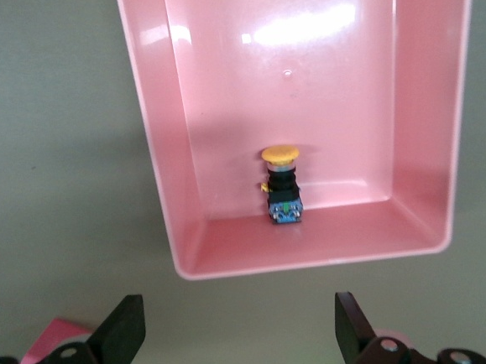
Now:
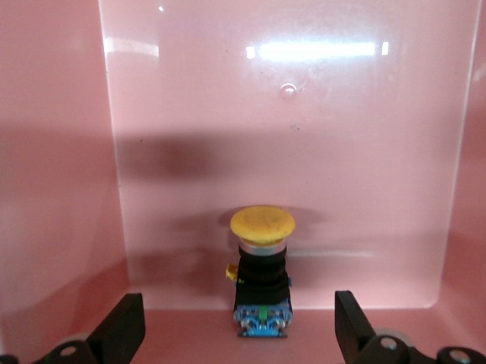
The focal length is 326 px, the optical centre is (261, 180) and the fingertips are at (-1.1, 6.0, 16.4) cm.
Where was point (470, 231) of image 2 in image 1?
[404, 147]
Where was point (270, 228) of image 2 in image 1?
[285, 154]
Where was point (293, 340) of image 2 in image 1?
[305, 223]
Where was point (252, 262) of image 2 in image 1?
[277, 177]
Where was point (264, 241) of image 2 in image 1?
[283, 162]
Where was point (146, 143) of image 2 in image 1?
[205, 117]
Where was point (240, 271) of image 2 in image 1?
[269, 184]
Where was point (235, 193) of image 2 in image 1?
[261, 139]
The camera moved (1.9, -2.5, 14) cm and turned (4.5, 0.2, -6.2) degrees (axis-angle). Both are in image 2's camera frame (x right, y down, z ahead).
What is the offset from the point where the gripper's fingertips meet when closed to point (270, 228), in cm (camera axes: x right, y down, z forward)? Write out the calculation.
Match in image 1: (285, 154)
Lens distortion: small
Corrected for the turn = (285, 154) rotated by (-4.5, -0.2, 6.2) degrees = (285, 182)
Disparity in y = 182 - 228 = -46 px
Pixels from centre = 182 - 180 = 2 px
Depth = (focal length * move down - pixels from centre * move ahead) / disparity = (326 * (-2.5) - 2 * 14) / (-46) = (-815 - 28) / (-46) = -843 / (-46) = 18.3 cm
Right of the camera = (x - centre x) * depth / focal length = (270 - 261) * 18.3 / 326 = 0.5 cm
Down from the camera = (y - centre y) * depth / focal length = (228 - 180) * 18.3 / 326 = 2.7 cm
From the fingertips = (right, down, depth) - fingertips = (0.5, 2.7, 18.3) - (-1.1, 6.0, 16.4) = (1.6, -3.3, 1.9) cm
Between the fingers? no
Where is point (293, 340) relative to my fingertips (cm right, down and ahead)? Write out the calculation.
Match in image 1: (305, 223)
Lens distortion: small
Corrected for the turn = (305, 223) rotated by (-4.5, -0.2, 6.2) degrees = (298, 254)
Disparity in y = 254 - 340 = -86 px
Pixels from centre = 254 - 180 = 74 px
Depth = (focal length * move down - pixels from centre * move ahead) / disparity = (326 * (-2.5) - 74 * 14) / (-86) = (-815 - 1036) / (-86) = -1851 / (-86) = 21.5 cm
Right of the camera = (x - centre x) * depth / focal length = (293 - 261) * 21.5 / 326 = 2.1 cm
Down from the camera = (y - centre y) * depth / focal length = (340 - 180) * 21.5 / 326 = 10.6 cm
From the fingertips = (right, down, depth) - fingertips = (2.1, 10.6, 21.5) - (-1.1, 6.0, 16.4) = (3.2, 4.6, 5.1) cm
Between the fingers? no
